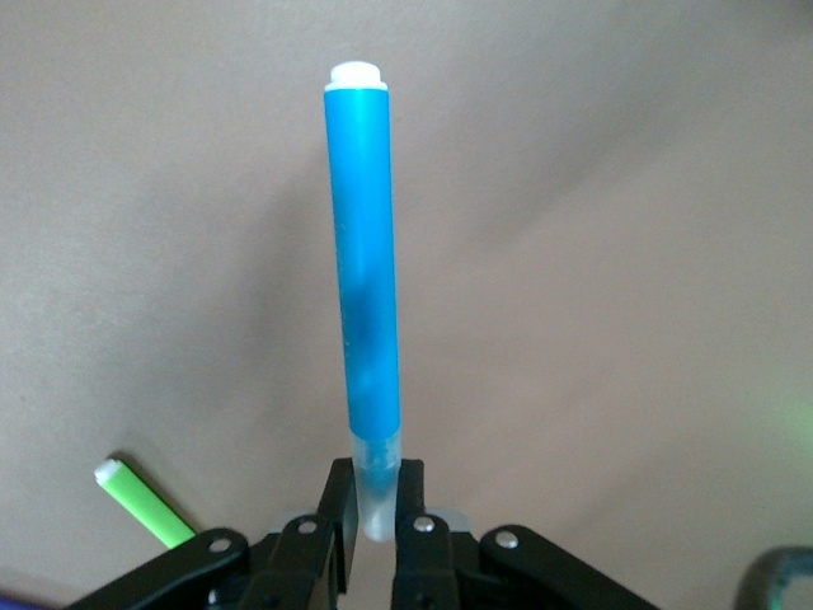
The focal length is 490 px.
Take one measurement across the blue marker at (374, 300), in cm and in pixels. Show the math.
Physical size: about 1.4 cm
Edges: (340, 302), (395, 299)
Size in the image = sqrt((395 - 340)^2 + (302 - 299)^2) = 55 px
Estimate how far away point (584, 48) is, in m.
0.248
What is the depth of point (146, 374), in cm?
27.1
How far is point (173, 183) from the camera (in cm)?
23.6
